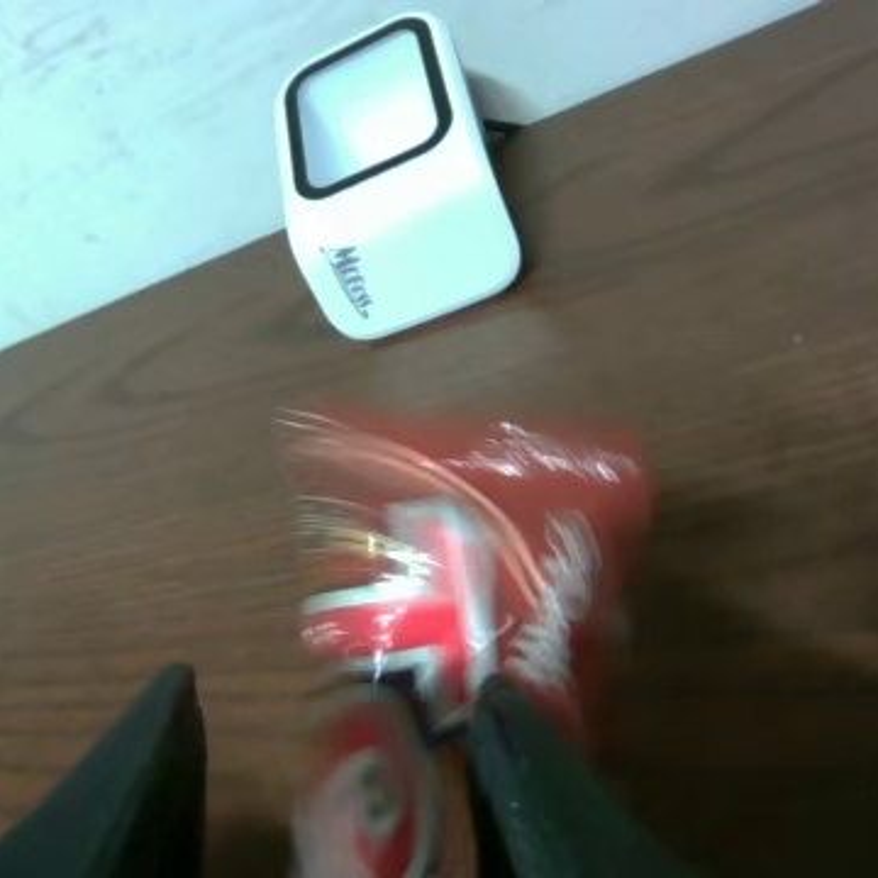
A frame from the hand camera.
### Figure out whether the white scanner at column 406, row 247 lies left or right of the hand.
right

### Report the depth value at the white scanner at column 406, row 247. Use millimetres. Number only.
310

